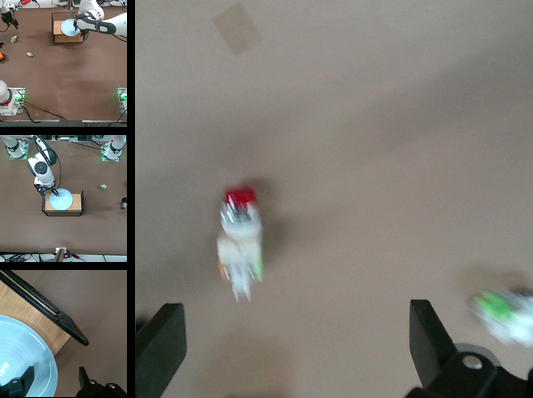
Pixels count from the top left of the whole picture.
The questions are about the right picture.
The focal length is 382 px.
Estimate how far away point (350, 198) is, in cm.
31.9
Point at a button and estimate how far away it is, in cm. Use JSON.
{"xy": [239, 242], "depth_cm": 28.8}
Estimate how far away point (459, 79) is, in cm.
29.6
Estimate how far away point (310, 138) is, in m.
0.30
